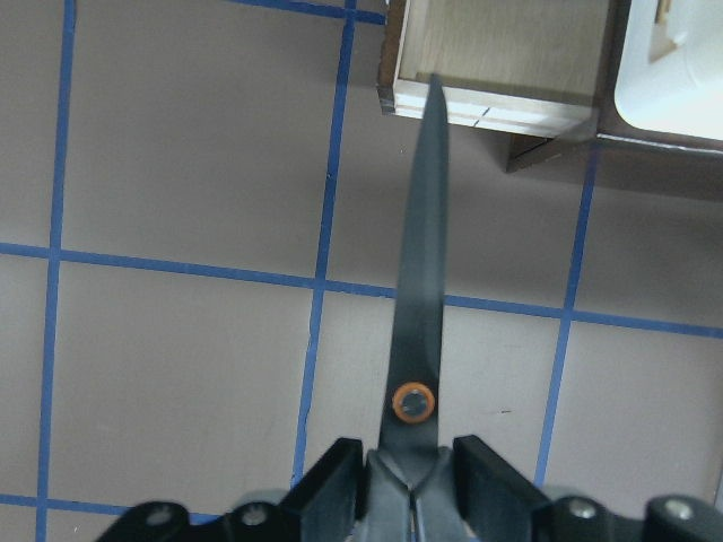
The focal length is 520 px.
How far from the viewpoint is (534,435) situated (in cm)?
51.7

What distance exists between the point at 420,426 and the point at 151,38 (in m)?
0.446

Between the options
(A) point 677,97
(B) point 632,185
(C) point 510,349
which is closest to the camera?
(A) point 677,97

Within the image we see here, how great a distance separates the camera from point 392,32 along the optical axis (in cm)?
31.0

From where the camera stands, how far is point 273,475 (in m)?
0.509

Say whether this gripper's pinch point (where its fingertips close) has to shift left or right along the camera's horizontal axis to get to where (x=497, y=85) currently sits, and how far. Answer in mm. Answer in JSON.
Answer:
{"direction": "right", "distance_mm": 67}

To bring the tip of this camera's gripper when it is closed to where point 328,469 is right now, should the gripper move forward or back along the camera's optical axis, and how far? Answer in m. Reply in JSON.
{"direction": "back", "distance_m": 0.031}

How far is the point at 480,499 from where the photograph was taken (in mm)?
126

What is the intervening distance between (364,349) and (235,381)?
126mm

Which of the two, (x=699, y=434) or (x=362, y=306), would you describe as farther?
(x=699, y=434)

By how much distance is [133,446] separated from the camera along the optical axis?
50.0cm

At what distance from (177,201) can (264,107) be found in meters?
0.115

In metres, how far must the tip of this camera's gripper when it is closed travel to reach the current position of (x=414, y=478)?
0.017

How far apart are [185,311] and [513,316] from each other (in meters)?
0.309

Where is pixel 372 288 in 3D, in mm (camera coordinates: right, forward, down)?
(5, 491, 17)

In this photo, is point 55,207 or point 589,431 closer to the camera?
point 55,207

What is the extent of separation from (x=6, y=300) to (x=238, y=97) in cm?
28.4

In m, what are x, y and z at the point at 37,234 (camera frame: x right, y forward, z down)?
(-0.297, 0.472, -0.032)

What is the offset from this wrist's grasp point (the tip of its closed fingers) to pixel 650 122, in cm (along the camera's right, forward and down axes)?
(13.7, 11.3, -13.6)

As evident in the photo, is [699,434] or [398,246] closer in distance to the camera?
[398,246]

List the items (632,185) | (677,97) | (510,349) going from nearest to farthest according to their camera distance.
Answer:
(677,97), (632,185), (510,349)

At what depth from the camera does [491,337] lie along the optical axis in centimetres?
50.2

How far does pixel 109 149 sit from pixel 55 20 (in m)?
0.117

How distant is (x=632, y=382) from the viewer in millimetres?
515

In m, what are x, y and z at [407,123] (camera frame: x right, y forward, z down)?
(0.037, 0.474, -0.133)

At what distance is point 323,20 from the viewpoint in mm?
460

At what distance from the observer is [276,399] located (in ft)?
1.641
